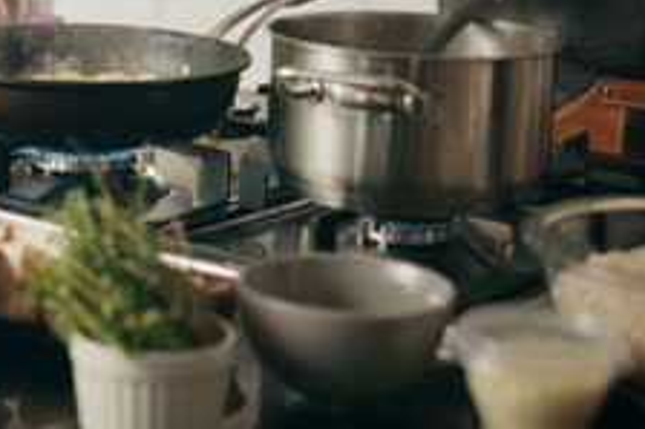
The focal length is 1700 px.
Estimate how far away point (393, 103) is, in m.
1.312
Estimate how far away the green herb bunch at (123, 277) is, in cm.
106.1
